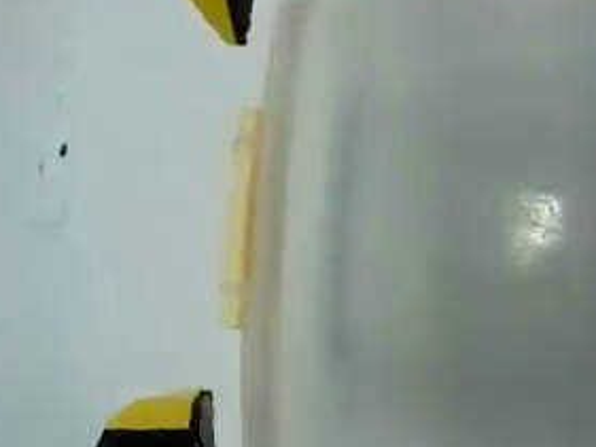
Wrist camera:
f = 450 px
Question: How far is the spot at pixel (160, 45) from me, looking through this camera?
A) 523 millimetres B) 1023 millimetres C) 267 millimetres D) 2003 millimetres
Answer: C)

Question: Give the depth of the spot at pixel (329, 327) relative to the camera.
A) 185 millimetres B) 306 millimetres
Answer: A)

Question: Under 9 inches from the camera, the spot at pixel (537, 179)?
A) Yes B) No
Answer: A)

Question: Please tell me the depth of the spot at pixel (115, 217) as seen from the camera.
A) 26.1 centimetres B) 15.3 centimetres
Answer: A)

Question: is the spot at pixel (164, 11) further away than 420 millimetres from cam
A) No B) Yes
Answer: A)

